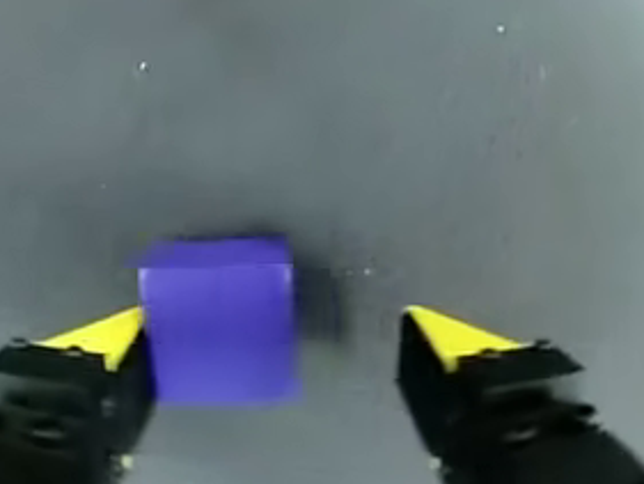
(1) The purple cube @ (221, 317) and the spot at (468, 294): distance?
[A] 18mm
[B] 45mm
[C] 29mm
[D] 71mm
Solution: [D]
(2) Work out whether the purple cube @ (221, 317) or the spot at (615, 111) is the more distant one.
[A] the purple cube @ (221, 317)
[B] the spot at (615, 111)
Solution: [B]
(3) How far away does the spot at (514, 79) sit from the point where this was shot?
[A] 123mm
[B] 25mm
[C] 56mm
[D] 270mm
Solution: [A]
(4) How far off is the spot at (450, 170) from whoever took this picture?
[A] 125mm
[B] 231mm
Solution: [A]
